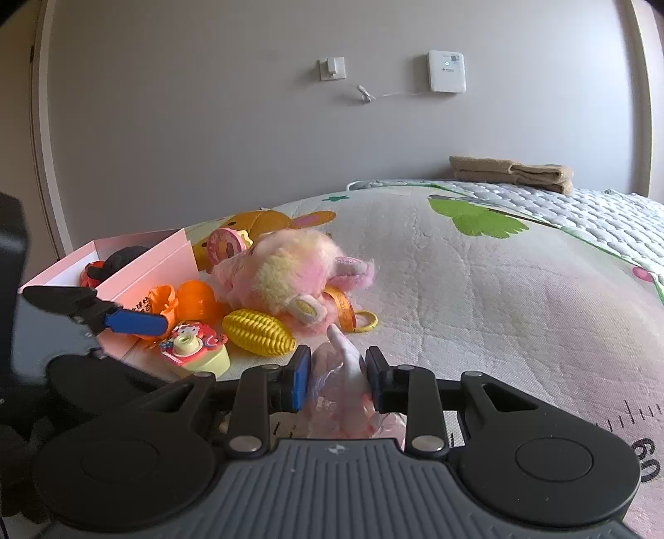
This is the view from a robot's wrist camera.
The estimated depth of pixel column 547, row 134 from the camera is 95.6 cm.
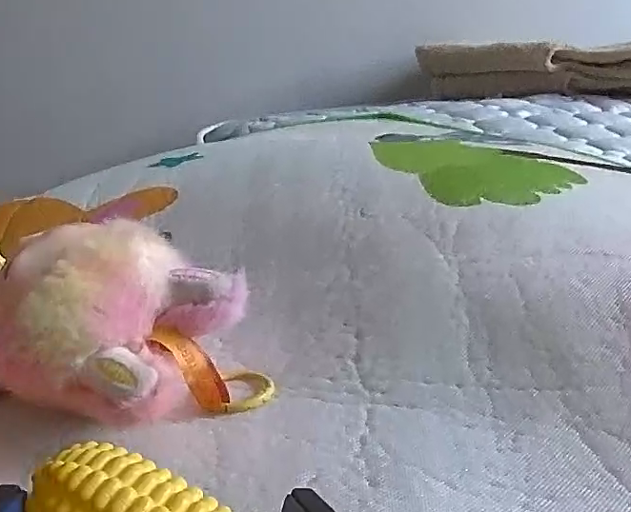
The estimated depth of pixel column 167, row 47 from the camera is 109.0 cm.
